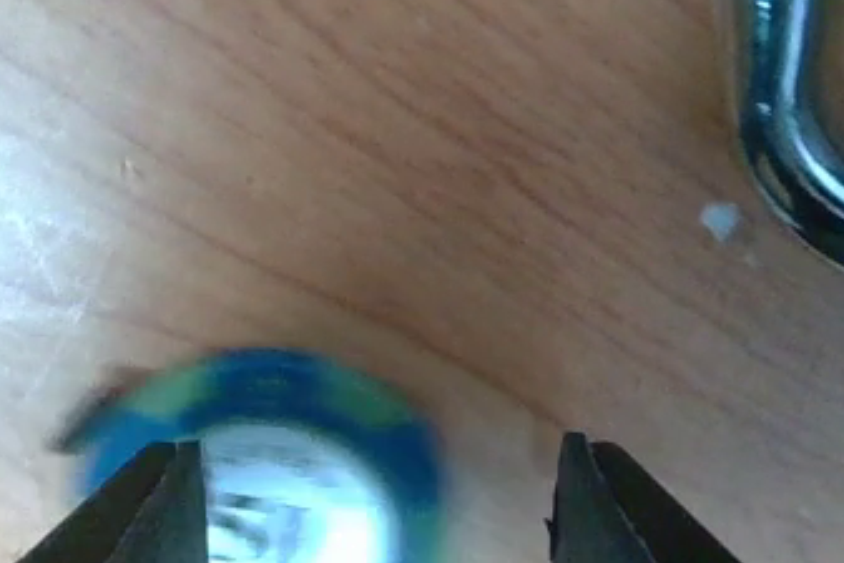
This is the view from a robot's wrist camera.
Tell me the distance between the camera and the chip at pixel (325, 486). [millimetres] About 100 millimetres.
